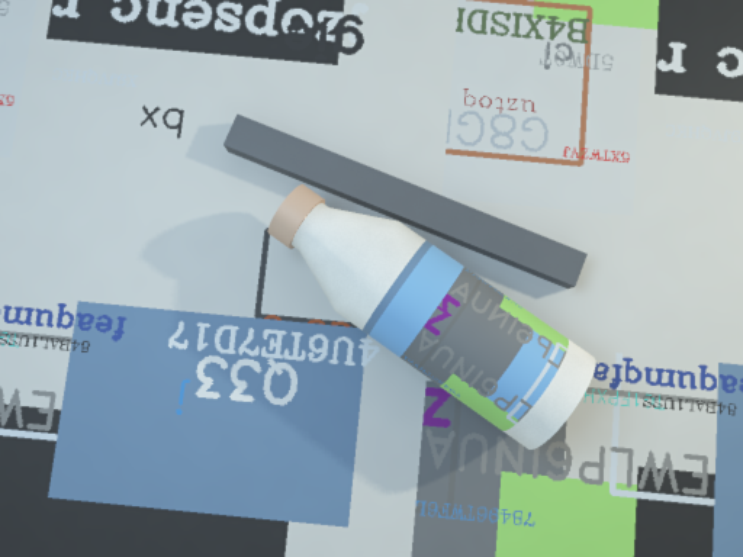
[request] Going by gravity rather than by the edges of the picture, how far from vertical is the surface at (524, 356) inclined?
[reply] About 80 deg
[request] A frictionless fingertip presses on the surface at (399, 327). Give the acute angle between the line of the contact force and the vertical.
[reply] About 38 deg
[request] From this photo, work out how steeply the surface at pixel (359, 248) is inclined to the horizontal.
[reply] About 24 deg
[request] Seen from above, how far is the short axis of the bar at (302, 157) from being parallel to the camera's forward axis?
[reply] About 22 deg
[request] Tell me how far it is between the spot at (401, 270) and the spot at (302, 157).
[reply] About 9.2 cm
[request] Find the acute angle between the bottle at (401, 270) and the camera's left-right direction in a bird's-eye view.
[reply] About 35 deg
